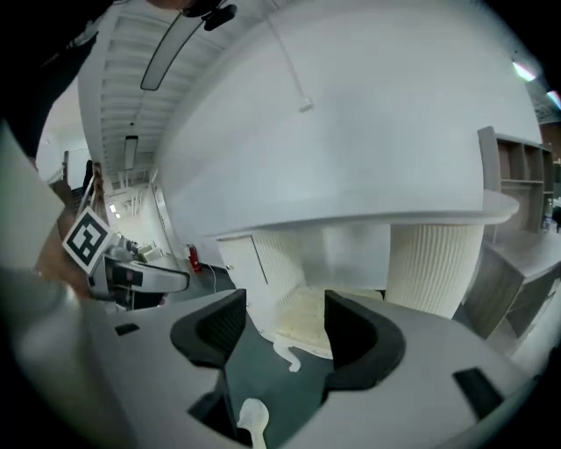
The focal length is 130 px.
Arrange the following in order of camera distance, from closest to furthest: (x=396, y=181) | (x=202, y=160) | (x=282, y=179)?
(x=396, y=181) < (x=282, y=179) < (x=202, y=160)

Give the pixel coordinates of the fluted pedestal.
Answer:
(433, 263)

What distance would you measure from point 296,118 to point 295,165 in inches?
11.50

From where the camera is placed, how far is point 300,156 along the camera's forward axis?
0.749 metres

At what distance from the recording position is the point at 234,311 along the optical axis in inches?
3.20

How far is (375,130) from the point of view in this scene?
1.666 feet

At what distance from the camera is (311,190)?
2.563 feet

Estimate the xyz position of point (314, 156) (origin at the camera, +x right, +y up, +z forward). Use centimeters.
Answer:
(19.1, 39.3, 70.8)

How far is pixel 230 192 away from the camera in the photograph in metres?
1.145

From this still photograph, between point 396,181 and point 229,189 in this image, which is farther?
point 229,189

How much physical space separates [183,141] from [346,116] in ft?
6.187

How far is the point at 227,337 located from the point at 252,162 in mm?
1030

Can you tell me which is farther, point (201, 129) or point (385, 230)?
point (201, 129)

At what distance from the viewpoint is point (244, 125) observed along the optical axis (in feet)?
2.836

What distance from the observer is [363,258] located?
2.367ft

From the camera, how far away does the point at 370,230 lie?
0.660 metres

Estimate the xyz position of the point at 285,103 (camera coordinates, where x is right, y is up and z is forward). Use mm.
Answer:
(25, 766, 671)

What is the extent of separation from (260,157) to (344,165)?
1.852 feet
